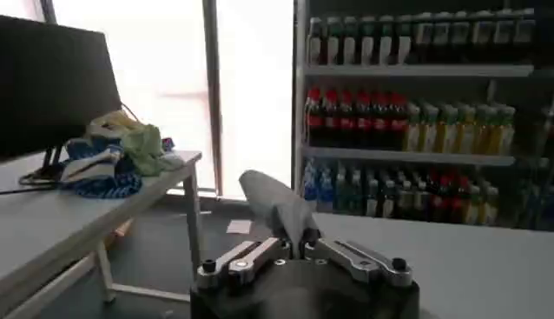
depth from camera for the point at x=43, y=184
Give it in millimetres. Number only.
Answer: 729
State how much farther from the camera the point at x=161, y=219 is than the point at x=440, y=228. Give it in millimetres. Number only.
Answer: 1575
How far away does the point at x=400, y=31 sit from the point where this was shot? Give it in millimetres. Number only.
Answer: 1177
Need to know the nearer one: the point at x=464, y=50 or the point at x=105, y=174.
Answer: point at x=105, y=174
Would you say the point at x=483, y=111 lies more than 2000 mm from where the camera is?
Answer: no
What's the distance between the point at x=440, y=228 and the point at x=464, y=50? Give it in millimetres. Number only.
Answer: 965
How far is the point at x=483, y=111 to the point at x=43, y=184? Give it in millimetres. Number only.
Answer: 1549
